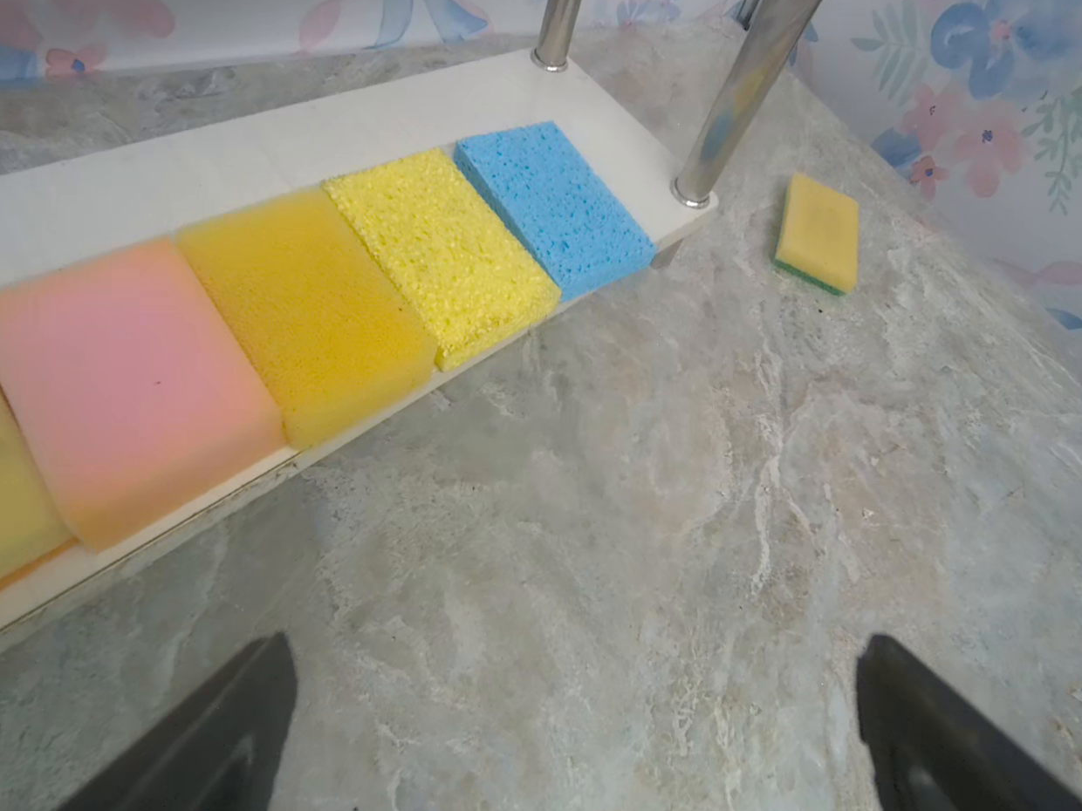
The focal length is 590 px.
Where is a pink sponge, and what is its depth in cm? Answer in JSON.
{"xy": [141, 403], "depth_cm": 21.6}
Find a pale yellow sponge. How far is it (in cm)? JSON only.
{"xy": [478, 290], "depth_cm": 30.5}
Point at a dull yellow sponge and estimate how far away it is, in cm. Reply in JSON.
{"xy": [816, 250], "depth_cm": 51.1}
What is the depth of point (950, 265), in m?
0.597
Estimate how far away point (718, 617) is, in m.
0.330
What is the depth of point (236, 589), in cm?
27.4
